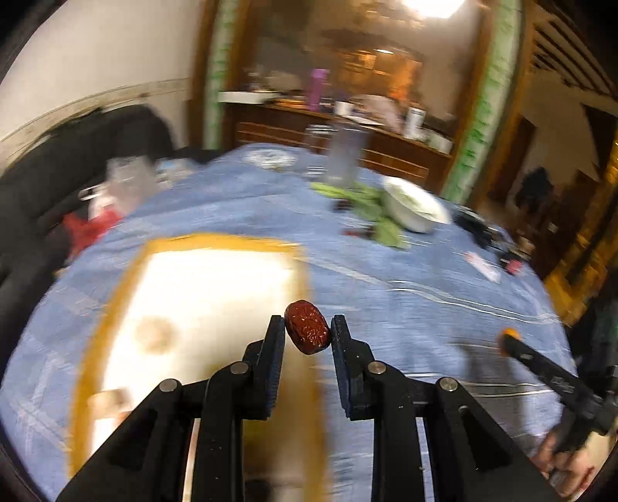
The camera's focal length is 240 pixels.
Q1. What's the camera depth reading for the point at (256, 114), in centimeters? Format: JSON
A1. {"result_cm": 102.8}

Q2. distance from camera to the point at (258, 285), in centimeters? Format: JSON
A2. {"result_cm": 26.4}

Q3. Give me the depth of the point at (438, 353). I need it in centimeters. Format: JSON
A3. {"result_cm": 23.2}

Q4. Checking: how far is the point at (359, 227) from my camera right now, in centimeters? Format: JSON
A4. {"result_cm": 39.7}

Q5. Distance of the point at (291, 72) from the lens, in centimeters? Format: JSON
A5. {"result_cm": 102.0}

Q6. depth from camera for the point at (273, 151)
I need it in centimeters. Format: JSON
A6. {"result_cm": 59.6}

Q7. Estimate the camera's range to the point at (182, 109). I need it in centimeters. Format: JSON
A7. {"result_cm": 121.8}

